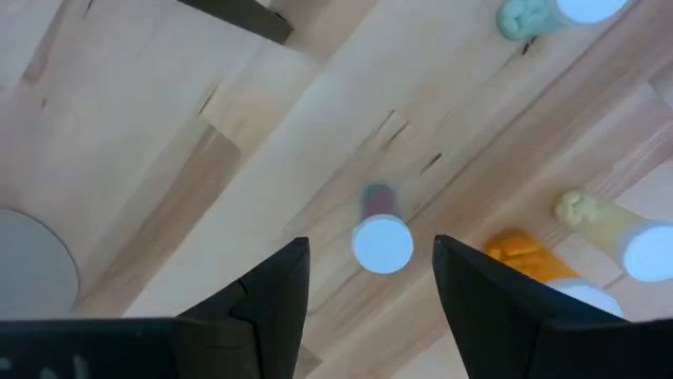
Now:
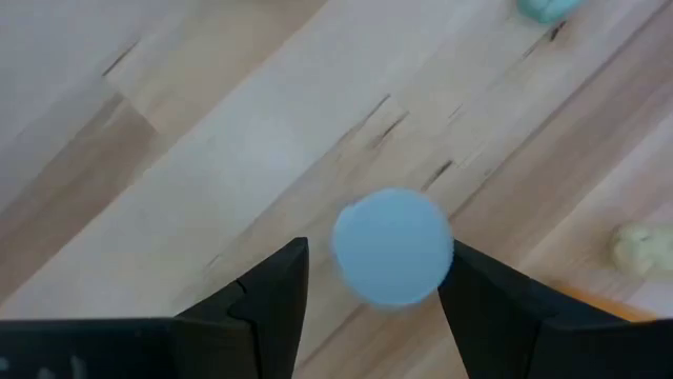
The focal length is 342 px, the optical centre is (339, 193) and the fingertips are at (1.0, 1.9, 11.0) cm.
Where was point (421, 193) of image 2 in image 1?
[419, 176]
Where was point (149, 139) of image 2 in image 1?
[234, 155]
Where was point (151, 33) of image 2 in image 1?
[225, 79]
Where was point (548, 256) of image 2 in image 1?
[509, 213]
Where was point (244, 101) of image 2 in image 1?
[293, 123]
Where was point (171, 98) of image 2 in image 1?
[245, 125]
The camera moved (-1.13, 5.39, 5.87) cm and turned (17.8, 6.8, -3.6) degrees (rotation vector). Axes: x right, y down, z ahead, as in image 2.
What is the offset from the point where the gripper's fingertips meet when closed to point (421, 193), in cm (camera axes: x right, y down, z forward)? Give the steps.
In image 1: (419, 176)
Lens distortion: small
Without the rotation = (419, 176) rotated by (-17.8, -6.8, 3.6) degrees = (376, 288)
Parallax in y = 288 - 193 = 95 px
Pixels from centre = 288 - 193 = 95 px
Depth = (focal length × move down - pixels from centre × move ahead) / parallax = (342 × 5.39 - 95 × 5.87) / 95 = (1843.38 - 557.65) / 95 = 1285.73 / 95 = 13.5 cm
Right of the camera = (x - centre x) × depth / focal length = (421 - 339) × 13.5 / 342 = 3.2 cm
Down from the camera = (y - centre y) × depth / focal length = (193 - 193) × 13.5 / 342 = 0.0 cm
Offset = (right, down, depth) - fingertips = (3.2, 0.0, 13.5) - (1.0, 1.9, 11.0) = (2.2, -1.9, 2.5) cm
Between the fingers? no
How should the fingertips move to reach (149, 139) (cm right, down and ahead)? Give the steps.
In image 1: (234, 155)
Lens distortion: small
Without the rotation = (234, 155) rotated by (-17.8, -6.8, 3.6) degrees = (185, 255)
Parallax in y = 255 - 139 = 116 px
Pixels from centre = 255 - 193 = 62 px
Depth = (focal length × move down - pixels from centre × move ahead) / parallax = (342 × 5.39 - 62 × 5.87) / 116 = (1843.38 - 363.94) / 116 = 1479.44 / 116 = 12.8 cm
Right of the camera = (x - centre x) × depth / focal length = (149 - 339) × 12.8 / 342 = -7.1 cm
Down from the camera = (y - centre y) × depth / focal length = (139 - 193) × 12.8 / 342 = -2.0 cm
Offset = (right, down, depth) - fingertips = (-7.1, -2.0, 12.8) - (1.0, 1.9, 11.0) = (-8.1, -3.9, 1.8) cm
Between the fingers? no
